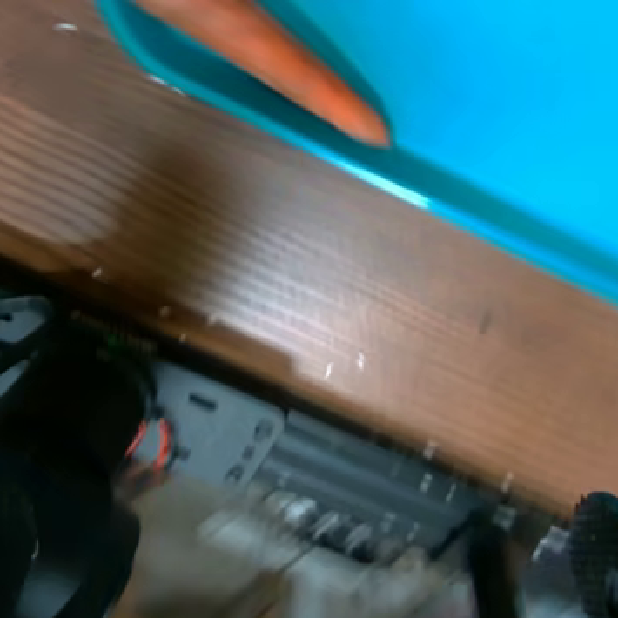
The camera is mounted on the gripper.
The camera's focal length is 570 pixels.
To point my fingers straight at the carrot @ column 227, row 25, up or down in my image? up
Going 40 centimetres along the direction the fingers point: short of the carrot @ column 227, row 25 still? no
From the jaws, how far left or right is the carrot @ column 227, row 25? 2.8 centimetres to the left
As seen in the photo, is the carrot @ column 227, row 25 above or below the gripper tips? above
